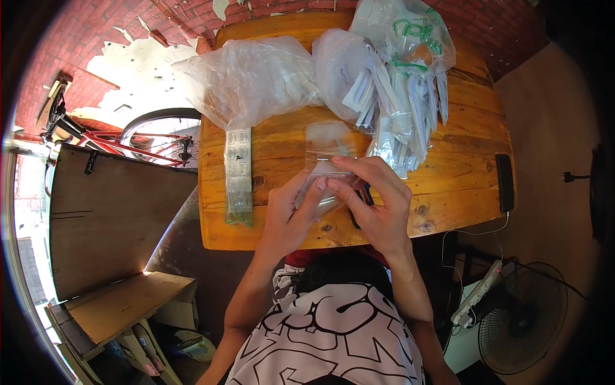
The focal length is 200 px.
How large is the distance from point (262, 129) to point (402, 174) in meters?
0.281

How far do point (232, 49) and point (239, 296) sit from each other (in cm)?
41.6

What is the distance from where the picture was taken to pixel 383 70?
283 millimetres

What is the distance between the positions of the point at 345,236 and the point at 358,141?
180 millimetres

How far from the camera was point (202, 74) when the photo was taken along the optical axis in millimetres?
273

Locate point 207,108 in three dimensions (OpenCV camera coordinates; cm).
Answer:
(-18.7, -16.2, 32.0)

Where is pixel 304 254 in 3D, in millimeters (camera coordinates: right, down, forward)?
(-2, 151, 474)

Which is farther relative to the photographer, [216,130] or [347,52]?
[216,130]

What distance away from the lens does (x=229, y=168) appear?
0.353 m

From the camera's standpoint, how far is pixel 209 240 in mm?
366

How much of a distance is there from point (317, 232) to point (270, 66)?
311 mm

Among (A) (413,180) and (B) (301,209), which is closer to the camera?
(B) (301,209)

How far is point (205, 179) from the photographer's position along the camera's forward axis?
37.0 cm

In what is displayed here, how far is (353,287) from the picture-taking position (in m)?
0.344

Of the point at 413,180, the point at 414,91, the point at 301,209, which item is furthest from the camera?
the point at 413,180

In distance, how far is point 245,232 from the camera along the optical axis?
0.361 meters

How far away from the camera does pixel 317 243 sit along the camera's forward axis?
1.180ft

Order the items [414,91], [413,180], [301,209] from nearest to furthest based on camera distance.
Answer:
[301,209]
[414,91]
[413,180]

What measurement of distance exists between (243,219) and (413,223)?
0.330 meters

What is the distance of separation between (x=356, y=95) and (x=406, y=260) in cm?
27.6

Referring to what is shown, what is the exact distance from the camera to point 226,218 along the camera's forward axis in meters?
0.357

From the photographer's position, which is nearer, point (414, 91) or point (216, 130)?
point (414, 91)

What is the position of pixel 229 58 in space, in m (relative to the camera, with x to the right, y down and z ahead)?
(-0.118, -0.209, 0.238)
